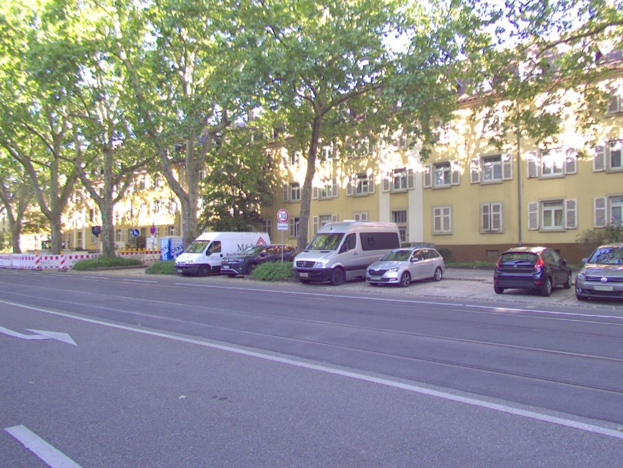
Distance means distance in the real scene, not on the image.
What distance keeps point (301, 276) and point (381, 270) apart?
127 inches

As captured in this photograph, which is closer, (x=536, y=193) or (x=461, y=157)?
(x=536, y=193)

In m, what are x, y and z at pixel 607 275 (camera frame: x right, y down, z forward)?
(7.75, 1.04, 11.47)

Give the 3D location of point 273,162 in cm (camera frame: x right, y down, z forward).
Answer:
(-327, -608, 4093)

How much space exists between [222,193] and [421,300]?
28553 mm

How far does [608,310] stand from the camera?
33.2 feet

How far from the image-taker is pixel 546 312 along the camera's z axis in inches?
377

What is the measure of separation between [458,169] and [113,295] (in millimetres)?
21475

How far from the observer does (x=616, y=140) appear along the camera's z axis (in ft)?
75.1

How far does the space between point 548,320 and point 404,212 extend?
76.9 feet

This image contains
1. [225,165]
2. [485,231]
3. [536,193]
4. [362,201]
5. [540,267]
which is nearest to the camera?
[540,267]

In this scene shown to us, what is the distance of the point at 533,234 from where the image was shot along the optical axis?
84.1 ft

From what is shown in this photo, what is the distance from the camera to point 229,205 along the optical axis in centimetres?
3754

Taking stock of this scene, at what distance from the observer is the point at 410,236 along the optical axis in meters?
31.1

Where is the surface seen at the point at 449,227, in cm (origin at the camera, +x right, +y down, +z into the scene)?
(895, -40, 2919)

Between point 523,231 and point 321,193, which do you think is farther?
point 321,193

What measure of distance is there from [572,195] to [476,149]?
6389mm

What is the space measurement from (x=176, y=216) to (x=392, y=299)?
136ft

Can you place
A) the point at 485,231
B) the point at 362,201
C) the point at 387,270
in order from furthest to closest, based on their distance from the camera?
the point at 362,201
the point at 485,231
the point at 387,270

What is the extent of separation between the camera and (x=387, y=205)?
107 ft

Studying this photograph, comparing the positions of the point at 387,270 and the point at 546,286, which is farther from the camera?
the point at 387,270

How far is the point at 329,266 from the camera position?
18065 mm

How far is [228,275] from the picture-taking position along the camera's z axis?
23684mm
